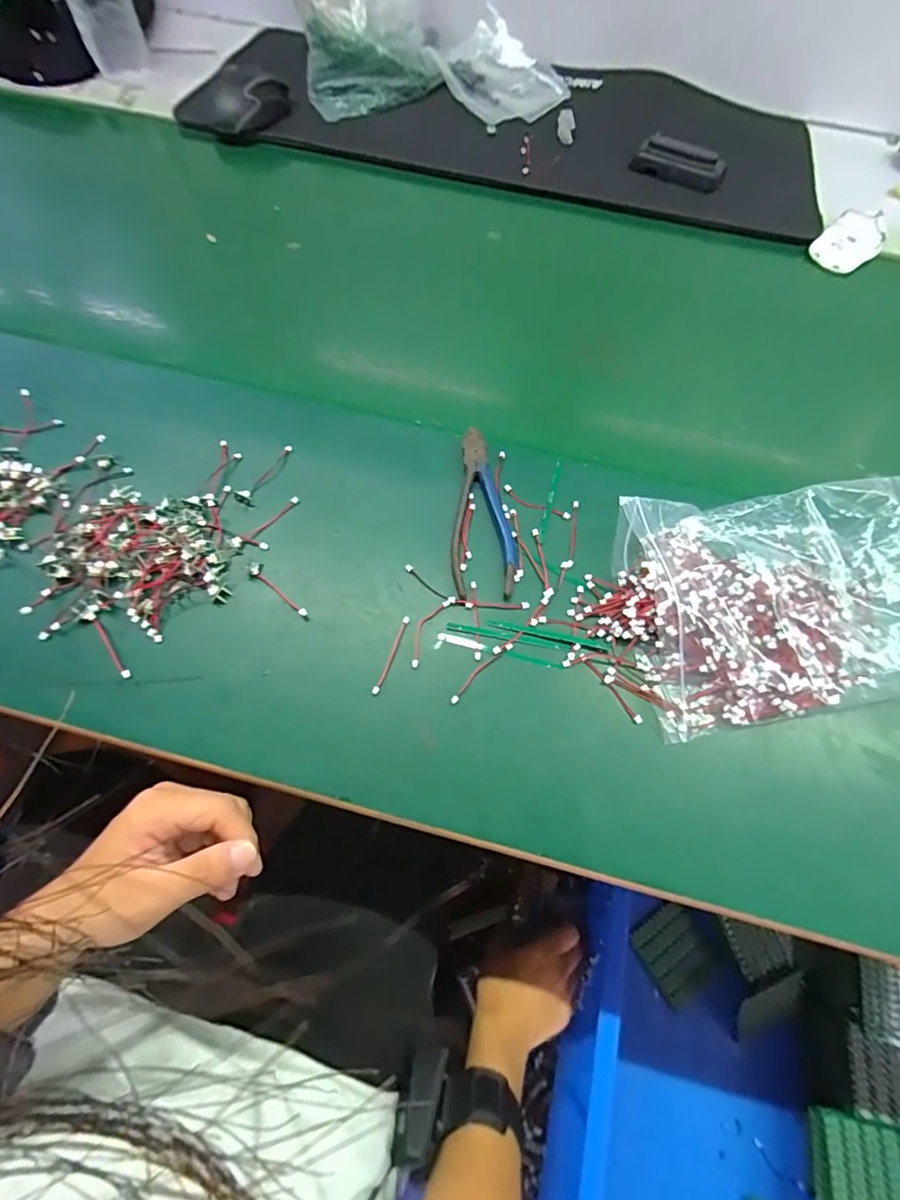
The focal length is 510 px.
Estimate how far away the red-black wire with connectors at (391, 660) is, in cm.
34.5
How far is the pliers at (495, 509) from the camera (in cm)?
39.0
